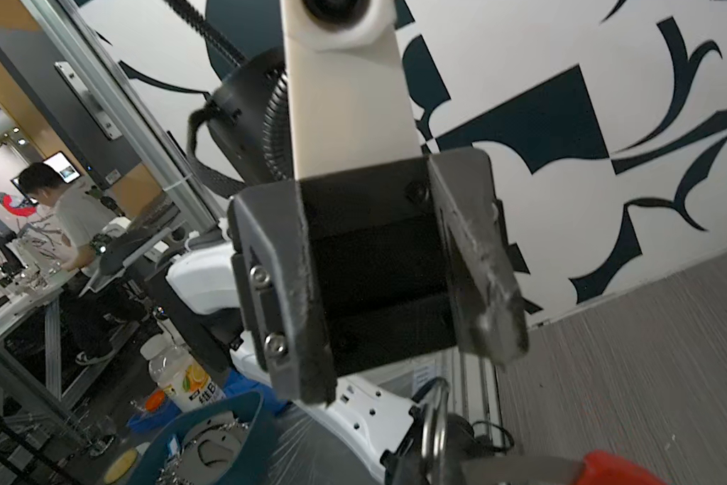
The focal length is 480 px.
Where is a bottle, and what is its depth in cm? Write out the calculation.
Pixel: (177, 372)
Endpoints: (147, 340), (205, 404)
Span in pixels = √((205 - 147)² + (404 - 340)²) = 86 px
Actual span ≈ 14.4 cm
Distance from the camera = focal length × actual span / span in pixels = 480 × 14.4 / 86 = 80.4 cm
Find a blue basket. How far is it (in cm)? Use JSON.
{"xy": [239, 482], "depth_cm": 68.2}
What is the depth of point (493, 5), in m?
0.583
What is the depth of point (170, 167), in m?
0.663
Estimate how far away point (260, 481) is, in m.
0.709
